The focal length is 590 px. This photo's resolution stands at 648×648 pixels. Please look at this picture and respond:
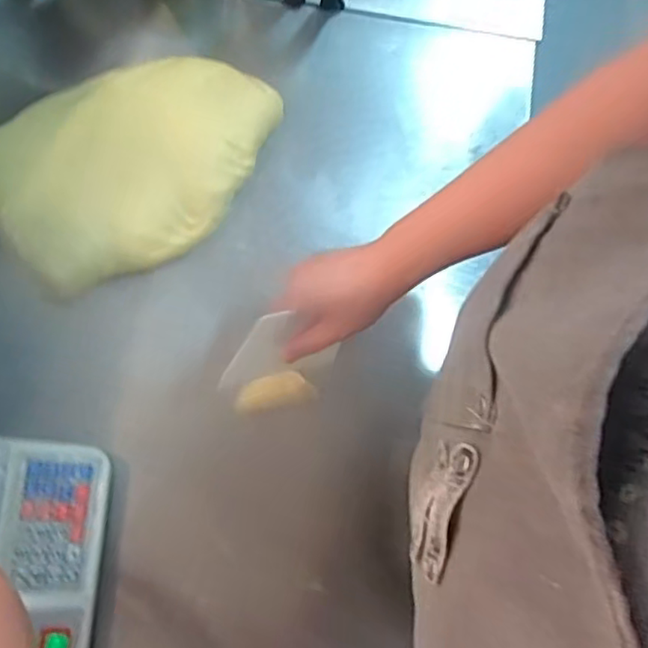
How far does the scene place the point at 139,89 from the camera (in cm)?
60.9

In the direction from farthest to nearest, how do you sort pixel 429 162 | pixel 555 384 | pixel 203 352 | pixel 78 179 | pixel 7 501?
pixel 429 162 → pixel 203 352 → pixel 78 179 → pixel 7 501 → pixel 555 384

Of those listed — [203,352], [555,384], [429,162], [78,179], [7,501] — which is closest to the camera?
[555,384]

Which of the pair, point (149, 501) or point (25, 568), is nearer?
point (25, 568)

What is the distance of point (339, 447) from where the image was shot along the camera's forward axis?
641 mm

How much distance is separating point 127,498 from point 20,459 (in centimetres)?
12.7

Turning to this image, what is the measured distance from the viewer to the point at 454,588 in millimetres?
279

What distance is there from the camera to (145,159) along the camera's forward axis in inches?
23.54

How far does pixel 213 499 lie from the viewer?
605 mm

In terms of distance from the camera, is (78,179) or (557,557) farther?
(78,179)

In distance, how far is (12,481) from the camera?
48.3 centimetres

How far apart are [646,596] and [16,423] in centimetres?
54.0

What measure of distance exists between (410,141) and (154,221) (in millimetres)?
316

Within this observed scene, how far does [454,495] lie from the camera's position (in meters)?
0.300

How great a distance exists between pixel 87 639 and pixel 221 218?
44.0 centimetres

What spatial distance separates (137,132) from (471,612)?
53.5 centimetres

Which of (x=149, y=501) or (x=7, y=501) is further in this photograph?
(x=149, y=501)

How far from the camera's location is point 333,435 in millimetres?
645

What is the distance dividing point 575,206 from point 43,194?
1.602 ft

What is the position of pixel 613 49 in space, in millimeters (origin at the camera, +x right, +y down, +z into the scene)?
(838, -826, 1985)

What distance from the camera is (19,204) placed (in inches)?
21.91

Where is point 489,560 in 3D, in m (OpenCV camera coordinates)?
(0.066, 0.099, 0.266)

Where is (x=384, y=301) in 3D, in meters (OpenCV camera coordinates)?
(0.044, -0.018, 0.497)
